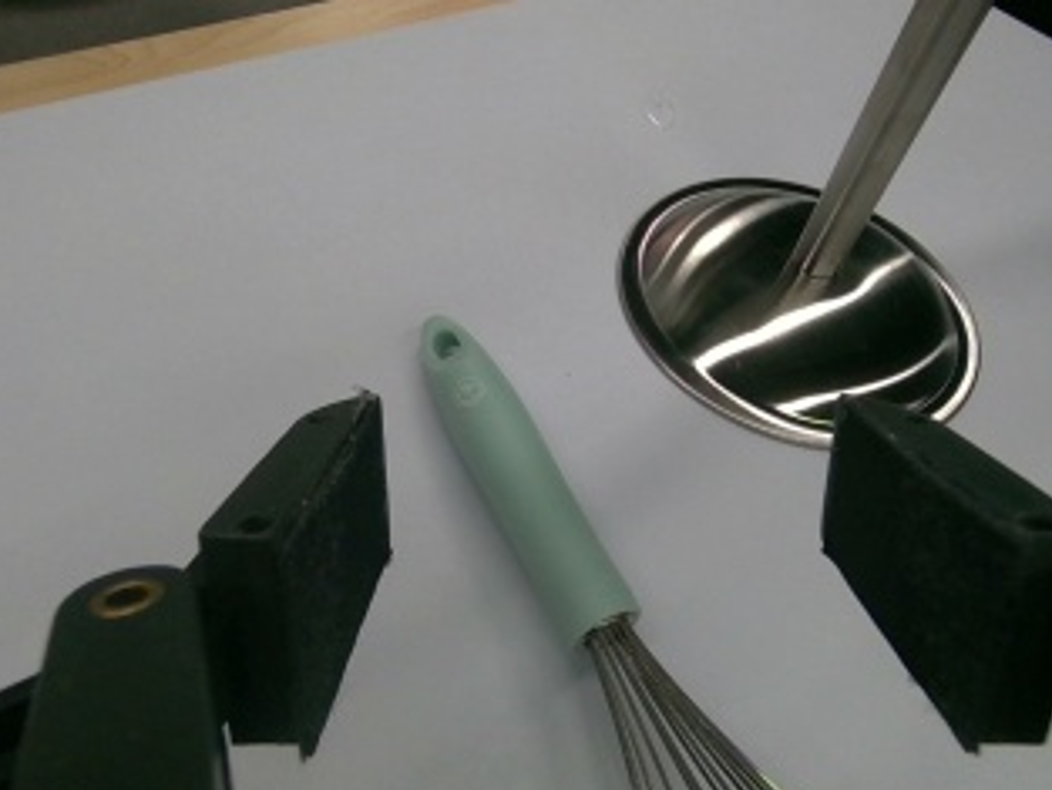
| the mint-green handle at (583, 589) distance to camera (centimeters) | 19.0 |
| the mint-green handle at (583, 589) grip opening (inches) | 0.9 |
